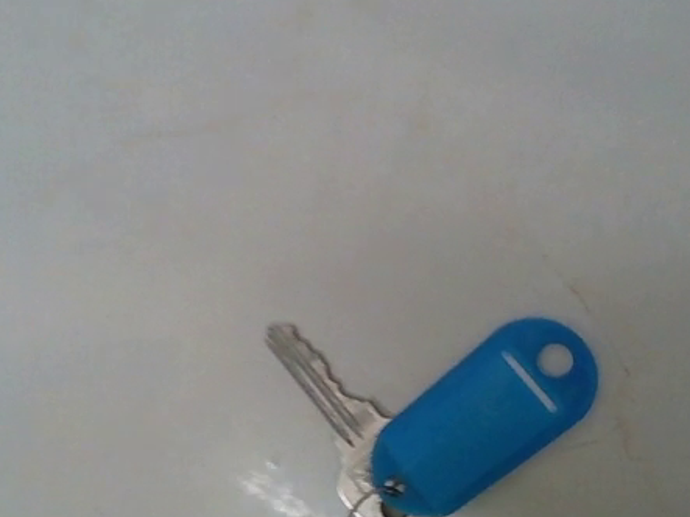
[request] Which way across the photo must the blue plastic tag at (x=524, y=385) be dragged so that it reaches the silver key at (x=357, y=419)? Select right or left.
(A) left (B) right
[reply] (A)
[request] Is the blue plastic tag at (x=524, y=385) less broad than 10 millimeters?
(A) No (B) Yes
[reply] (A)
